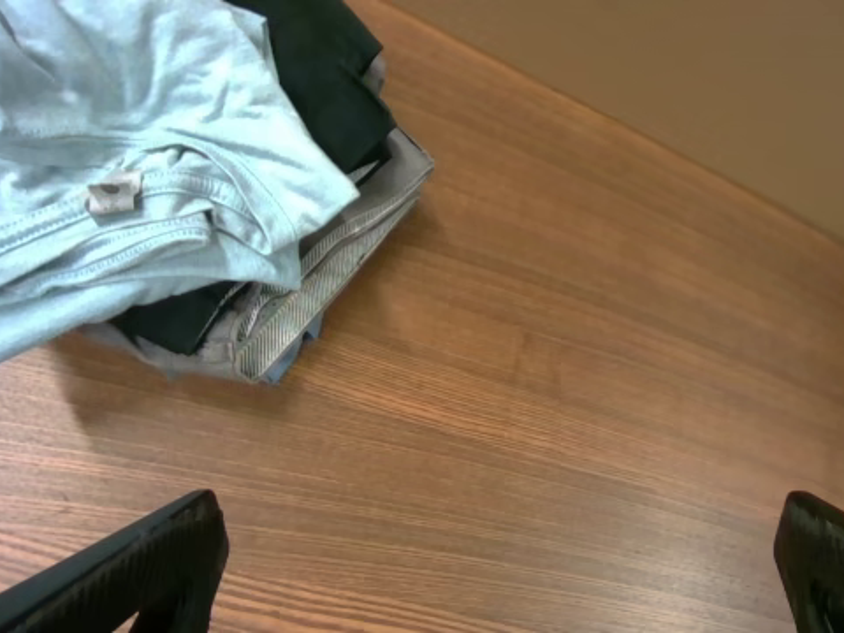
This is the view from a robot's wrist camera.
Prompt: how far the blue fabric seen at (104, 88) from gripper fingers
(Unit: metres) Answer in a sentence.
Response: The Euclidean distance from the gripper fingertips to the blue fabric seen at (104, 88) is 0.284 m.

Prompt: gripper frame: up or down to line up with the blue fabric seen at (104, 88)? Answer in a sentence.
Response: For pointing at the blue fabric seen at (104, 88), the required vertical shift in the gripper's own frame is up.

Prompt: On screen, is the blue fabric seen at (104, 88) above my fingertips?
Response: Yes.

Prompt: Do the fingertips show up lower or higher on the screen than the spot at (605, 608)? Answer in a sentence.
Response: The fingertips are higher in the picture.

